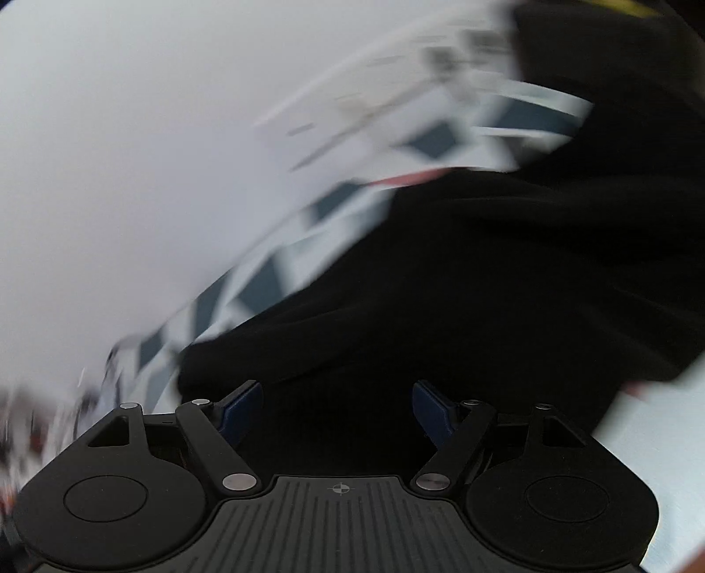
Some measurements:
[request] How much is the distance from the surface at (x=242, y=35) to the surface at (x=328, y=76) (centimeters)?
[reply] 14.2cm.
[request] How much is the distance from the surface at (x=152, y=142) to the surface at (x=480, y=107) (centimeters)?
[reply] 50.8cm.
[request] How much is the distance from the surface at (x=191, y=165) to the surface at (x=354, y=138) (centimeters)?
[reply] 25.3cm.
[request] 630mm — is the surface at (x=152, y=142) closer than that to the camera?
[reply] Yep.
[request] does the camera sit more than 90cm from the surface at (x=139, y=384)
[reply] Nope.
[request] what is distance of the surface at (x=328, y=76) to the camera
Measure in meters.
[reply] 0.394m.
